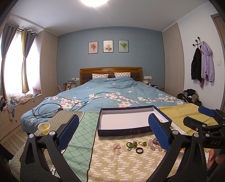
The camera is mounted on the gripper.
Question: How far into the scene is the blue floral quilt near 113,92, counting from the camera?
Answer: 108cm

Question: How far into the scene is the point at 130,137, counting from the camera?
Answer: 27cm

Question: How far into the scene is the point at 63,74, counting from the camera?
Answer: 252cm

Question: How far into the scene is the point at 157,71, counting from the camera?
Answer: 247cm

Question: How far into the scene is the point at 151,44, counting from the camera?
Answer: 229cm

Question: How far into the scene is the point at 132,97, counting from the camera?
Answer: 104cm

